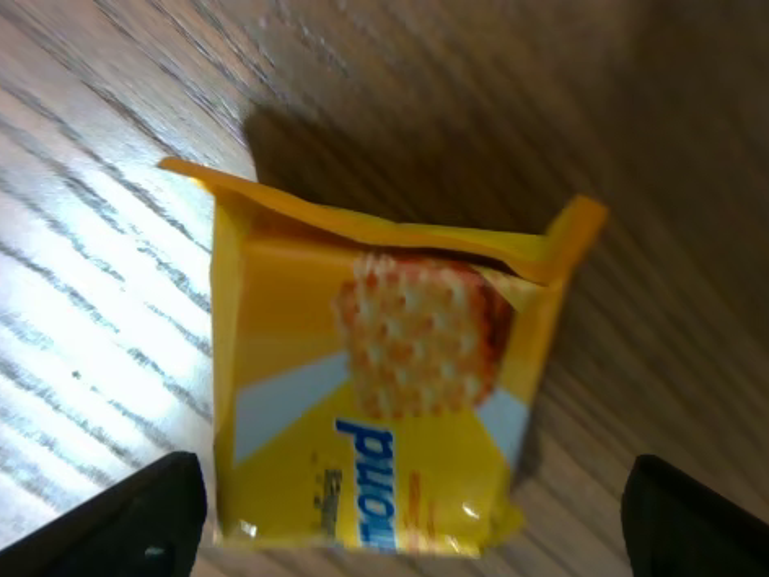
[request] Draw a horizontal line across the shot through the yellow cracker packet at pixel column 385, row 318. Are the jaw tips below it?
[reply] Yes.
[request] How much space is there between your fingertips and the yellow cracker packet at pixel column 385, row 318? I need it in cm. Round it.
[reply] About 4 cm straight-line.
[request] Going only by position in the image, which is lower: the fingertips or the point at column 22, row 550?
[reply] The point at column 22, row 550 is lower in the image.
